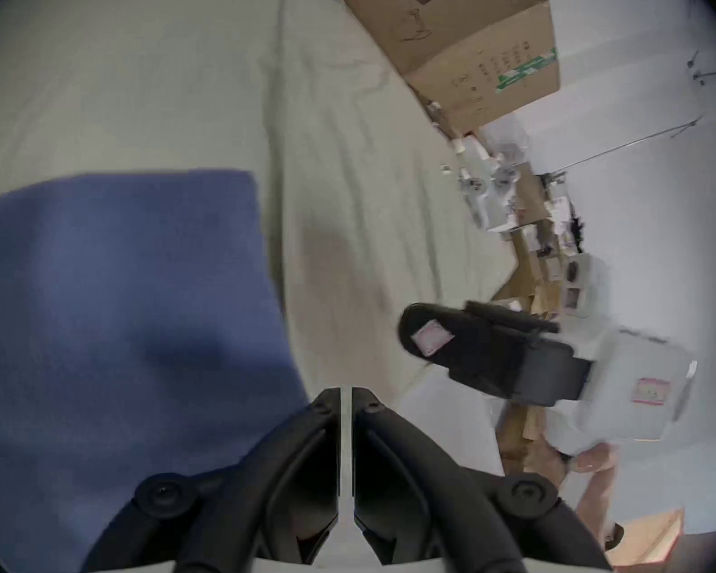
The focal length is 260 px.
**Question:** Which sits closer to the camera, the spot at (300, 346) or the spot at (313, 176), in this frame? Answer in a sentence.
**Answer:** That would be the spot at (300, 346).

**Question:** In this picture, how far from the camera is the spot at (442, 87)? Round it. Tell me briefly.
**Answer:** Somewhere near 59 centimeters.

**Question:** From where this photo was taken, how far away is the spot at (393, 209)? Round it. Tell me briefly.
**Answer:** Maybe 28 centimeters.

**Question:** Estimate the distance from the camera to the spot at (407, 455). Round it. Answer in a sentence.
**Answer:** It's about 6 centimeters away.

